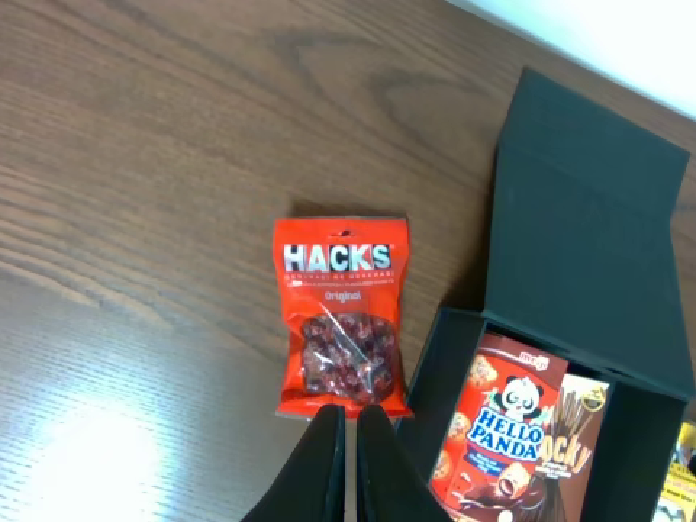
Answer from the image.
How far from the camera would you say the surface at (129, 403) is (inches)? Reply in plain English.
The surface at (129, 403) appears at a camera distance of 14.4 inches.
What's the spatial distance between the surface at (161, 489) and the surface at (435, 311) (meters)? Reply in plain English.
The real-world distance between the surface at (161, 489) and the surface at (435, 311) is approximately 0.268 meters.
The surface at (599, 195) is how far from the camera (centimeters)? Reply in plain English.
The depth of the surface at (599, 195) is 44.3 centimeters.
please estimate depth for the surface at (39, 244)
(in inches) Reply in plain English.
The distance from the camera to the surface at (39, 244) is 14.1 inches.
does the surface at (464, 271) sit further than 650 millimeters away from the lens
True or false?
False.
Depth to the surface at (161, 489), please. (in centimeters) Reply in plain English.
The surface at (161, 489) sits 37.0 centimeters from the camera.
